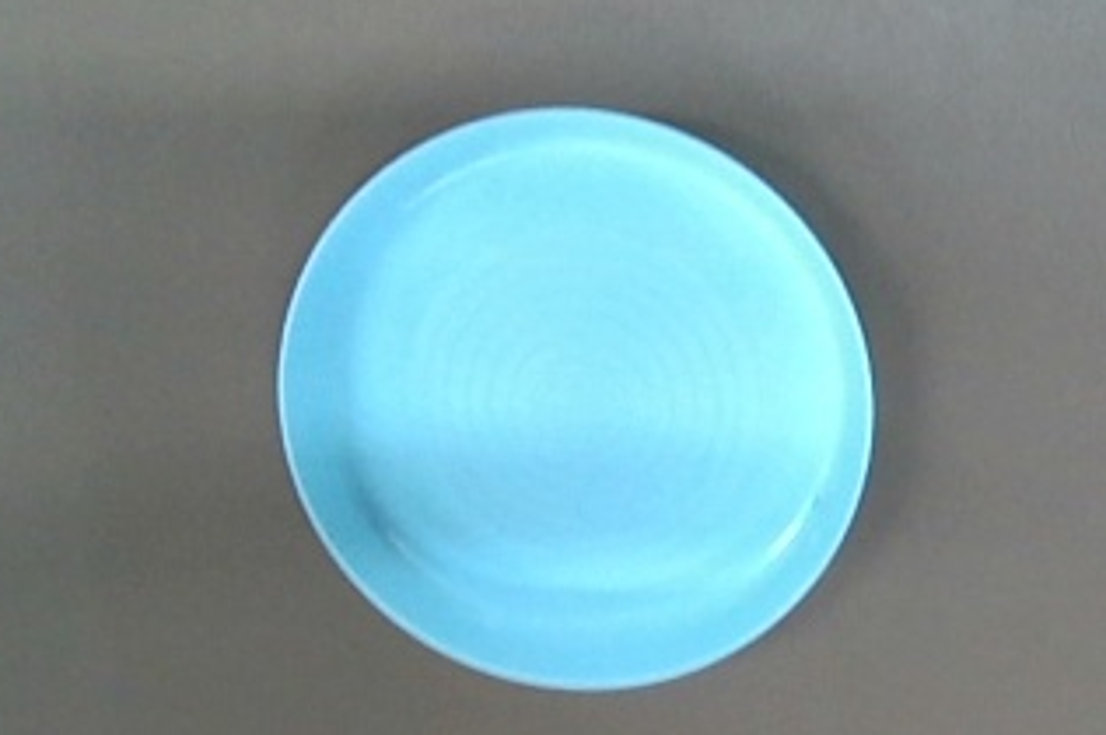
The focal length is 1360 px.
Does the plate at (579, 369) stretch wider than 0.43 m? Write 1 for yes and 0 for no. 0
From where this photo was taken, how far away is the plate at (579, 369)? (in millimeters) 428 mm.
